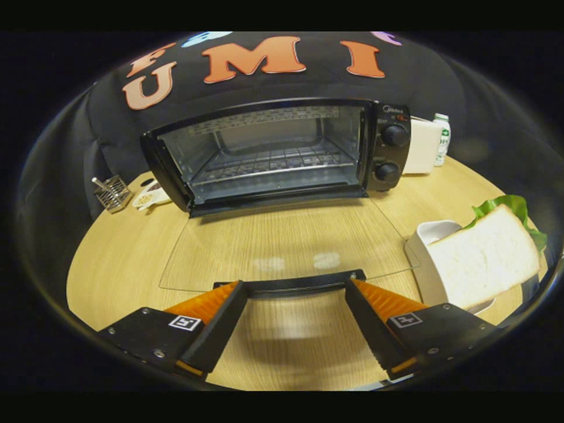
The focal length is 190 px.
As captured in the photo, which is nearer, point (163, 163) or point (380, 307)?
point (380, 307)

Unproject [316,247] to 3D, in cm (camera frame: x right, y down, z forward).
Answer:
(4.4, 5.4, 24.4)

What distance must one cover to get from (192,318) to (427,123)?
463mm

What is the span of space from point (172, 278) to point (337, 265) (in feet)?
0.742

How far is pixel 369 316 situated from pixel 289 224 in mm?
203

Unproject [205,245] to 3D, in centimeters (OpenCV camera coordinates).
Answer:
(-11.5, 5.6, 26.8)

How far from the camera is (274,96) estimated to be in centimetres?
56.0

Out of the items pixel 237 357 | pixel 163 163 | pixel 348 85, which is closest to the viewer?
pixel 237 357

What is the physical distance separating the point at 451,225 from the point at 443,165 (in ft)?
1.211

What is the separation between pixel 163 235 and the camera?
29.9cm

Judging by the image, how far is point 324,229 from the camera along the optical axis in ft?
0.873

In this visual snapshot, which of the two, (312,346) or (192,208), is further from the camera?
(192,208)

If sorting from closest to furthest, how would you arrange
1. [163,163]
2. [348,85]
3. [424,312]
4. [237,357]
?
1. [424,312]
2. [237,357]
3. [163,163]
4. [348,85]

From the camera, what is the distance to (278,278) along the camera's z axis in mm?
215

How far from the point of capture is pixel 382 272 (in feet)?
0.662

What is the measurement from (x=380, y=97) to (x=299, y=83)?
1.011ft

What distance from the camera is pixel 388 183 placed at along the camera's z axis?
27.3cm

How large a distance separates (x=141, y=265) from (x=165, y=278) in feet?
0.235

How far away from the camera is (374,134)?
21.3 centimetres

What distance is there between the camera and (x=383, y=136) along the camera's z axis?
0.214 m

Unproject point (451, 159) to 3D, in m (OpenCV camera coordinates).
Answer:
(0.558, -0.211, 0.429)

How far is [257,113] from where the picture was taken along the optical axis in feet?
0.688
